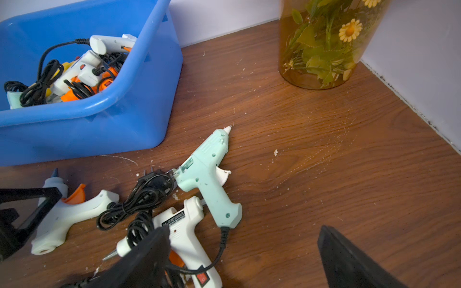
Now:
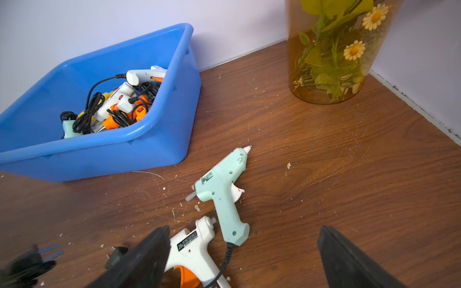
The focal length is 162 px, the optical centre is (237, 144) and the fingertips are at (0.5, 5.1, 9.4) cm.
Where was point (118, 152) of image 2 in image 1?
[77, 130]
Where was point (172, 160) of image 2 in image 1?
[148, 143]
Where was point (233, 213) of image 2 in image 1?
[222, 196]
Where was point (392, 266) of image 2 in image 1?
[374, 254]
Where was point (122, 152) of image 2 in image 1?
[82, 131]
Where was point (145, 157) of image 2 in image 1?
[113, 138]
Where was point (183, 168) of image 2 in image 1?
[160, 152]
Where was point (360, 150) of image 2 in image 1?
[348, 138]
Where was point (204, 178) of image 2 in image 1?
[184, 166]
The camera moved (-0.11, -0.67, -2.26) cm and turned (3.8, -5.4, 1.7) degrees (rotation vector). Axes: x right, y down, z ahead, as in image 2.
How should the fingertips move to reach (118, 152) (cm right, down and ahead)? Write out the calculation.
Match in image 1: (77, 130)
Lens distortion: small
Without the rotation = (77, 130) rotated by (-3.8, 5.4, -1.7) degrees = (105, 146)
Shift in x = 105 − 118 = -13 px
Pixels from centre = 105 − 237 = -132 px
Depth = (focal length × move right − pixels from centre × move ahead) / shift = (162 × (-0.11) − (-132) × (-2.26)) / (-13) = (-17.82 − 298.32) / (-13) = -316.14 / (-13) = 24.3 cm
Right of the camera ≈ -18.0 cm
Down from the camera ≈ 1.0 cm
Offset = (right, down, depth) − fingertips = (-18.0, 1.0, 24.3) − (0.5, 5.1, 9.4) = (-18.5, -4.1, 14.9) cm
Between the fingers? no
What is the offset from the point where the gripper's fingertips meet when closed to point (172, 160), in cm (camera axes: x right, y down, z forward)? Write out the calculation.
Match in image 1: (148, 143)
Lens distortion: small
Without the rotation = (148, 143) rotated by (-3.8, 5.4, -1.7) degrees = (167, 156)
Shift in x = 167 − 172 = -5 px, too small to triangulate
Depth by eye ≈ 29.5 cm
Right of the camera ≈ -11.8 cm
Down from the camera ≈ 2.7 cm
Offset = (right, down, depth) − fingertips = (-11.8, 2.7, 29.5) − (0.5, 5.1, 9.4) = (-12.3, -2.4, 20.1) cm
Between the fingers? no
